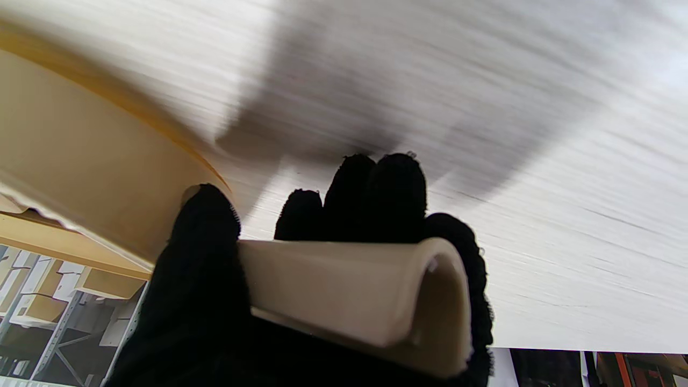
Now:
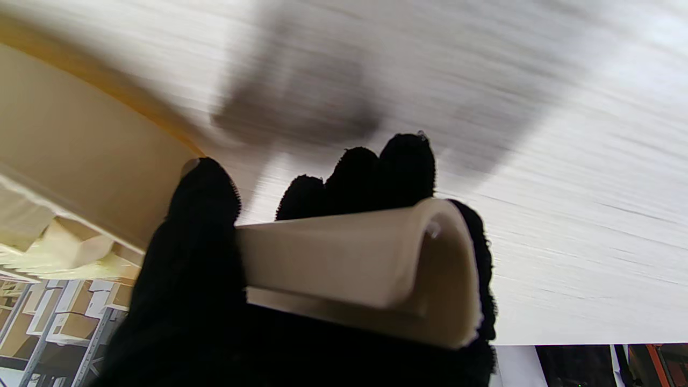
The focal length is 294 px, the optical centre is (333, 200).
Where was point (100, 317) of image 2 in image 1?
[69, 300]
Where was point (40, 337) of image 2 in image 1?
[3, 318]
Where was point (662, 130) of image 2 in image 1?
[656, 130]
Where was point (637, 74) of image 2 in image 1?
[636, 61]
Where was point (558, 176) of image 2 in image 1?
[541, 175]
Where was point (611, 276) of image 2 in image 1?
[587, 284]
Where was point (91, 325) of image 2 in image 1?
[58, 308]
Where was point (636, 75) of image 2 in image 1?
[635, 62]
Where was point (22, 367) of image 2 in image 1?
out of view
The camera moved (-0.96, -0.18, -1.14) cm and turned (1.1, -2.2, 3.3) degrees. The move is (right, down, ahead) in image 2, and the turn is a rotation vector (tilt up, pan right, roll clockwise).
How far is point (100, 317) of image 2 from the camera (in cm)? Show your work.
Match in image 1: (69, 300)
Lens distortion: small
Corrected for the turn = (69, 300) rotated by (-1.1, 2.2, -3.3) degrees = (93, 317)
Parallax in x = 93 - 100 = -7 px, too small to triangulate
Depth by eye ~ 66.9 cm
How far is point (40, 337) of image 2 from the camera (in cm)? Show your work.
Match in image 1: (3, 318)
Lens distortion: too large to triangulate
Depth by eye ~ 61.5 cm
